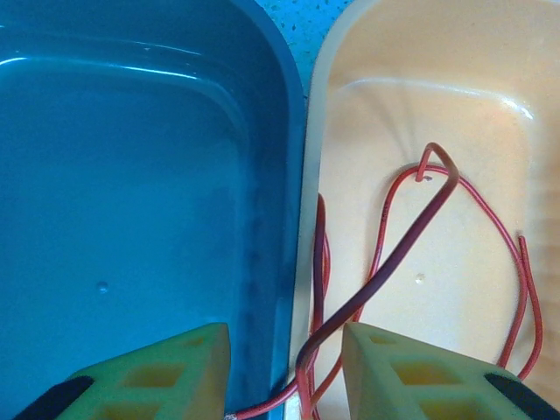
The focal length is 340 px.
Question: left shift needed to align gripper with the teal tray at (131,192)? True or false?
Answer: true

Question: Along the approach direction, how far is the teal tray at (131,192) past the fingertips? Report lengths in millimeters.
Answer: 86mm in the pointing direction.

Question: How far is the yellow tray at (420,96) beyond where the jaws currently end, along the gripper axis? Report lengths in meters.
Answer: Around 0.125m to go.

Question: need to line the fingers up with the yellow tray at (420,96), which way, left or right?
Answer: Should be right.

